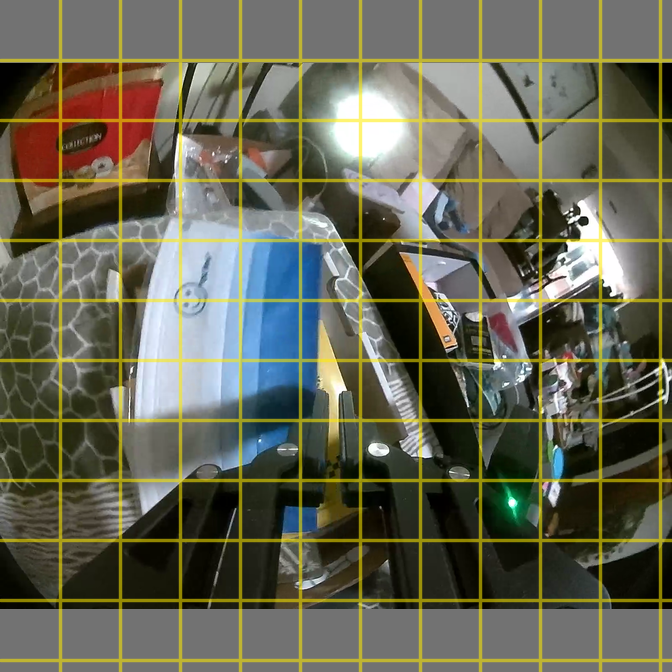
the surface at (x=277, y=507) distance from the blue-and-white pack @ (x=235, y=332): 10.1 cm
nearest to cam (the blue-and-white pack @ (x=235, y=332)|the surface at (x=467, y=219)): the blue-and-white pack @ (x=235, y=332)
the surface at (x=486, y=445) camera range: 35.8 cm
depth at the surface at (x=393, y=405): 19.2 cm
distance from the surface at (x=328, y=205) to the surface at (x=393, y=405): 47.8 cm
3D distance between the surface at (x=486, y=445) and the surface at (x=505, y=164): 172.7 cm
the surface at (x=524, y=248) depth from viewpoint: 175.9 cm
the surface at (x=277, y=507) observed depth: 5.4 cm
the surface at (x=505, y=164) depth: 113.4 cm
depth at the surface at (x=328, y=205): 52.3 cm
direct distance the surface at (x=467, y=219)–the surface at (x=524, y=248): 108.0 cm
